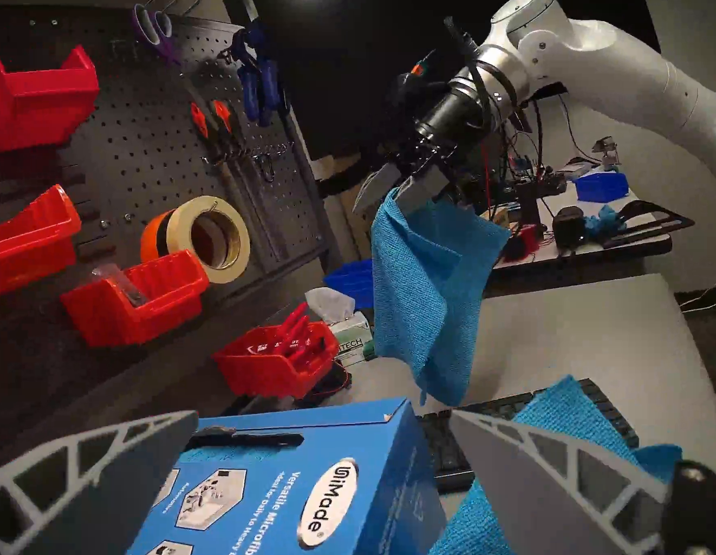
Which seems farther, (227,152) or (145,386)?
(227,152)

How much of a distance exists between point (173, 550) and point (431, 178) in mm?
366

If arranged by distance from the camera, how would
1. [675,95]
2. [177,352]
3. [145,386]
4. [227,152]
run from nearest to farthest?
[675,95] → [145,386] → [177,352] → [227,152]

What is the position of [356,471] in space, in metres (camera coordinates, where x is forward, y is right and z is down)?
(0.196, 0.001, 0.100)

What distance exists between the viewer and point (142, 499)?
3.00 inches

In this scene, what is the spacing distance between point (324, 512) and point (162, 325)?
292 mm

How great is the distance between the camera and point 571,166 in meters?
2.079

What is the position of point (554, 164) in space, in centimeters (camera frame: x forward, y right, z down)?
(217.3, 107.8, -62.4)

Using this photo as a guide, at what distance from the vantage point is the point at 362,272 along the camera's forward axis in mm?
790

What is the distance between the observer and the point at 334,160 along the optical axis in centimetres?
113.9

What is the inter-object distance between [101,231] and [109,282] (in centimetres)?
19.0

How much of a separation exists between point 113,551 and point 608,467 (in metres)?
0.100

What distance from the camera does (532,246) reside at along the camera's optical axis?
1.066 meters

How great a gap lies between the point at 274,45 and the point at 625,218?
0.849m

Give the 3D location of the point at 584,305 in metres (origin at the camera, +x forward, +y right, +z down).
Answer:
(0.694, 0.403, 0.046)

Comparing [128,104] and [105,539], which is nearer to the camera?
[105,539]

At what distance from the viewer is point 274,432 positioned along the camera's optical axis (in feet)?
0.826

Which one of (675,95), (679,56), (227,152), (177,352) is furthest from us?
(679,56)

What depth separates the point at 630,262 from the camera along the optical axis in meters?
0.897

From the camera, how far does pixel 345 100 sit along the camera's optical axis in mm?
660

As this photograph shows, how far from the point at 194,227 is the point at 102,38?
1.075ft

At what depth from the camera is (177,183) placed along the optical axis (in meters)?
0.604
